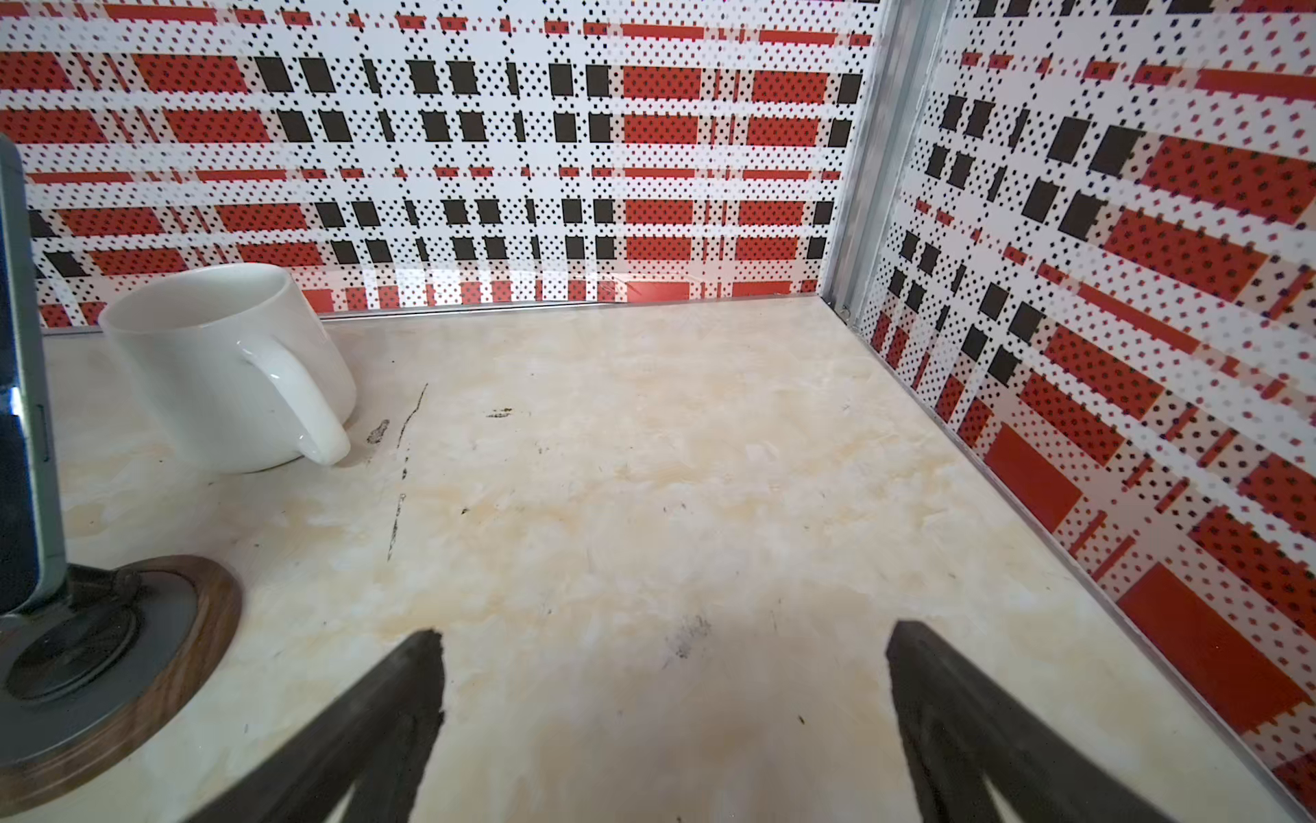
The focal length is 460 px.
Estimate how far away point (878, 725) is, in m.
0.18
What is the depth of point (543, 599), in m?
0.22
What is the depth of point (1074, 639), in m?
0.21
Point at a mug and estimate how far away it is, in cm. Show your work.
Location: (240, 375)
Edge pixels: (184, 271), (285, 462)
Span in pixels = sqrt((285 - 184)**2 + (462 - 271)**2) = 216 px
Physical span ~ 11.8 cm
Distance = focal length * physical span / span in pixels = 460 * 11.8 / 216 = 25.1 cm
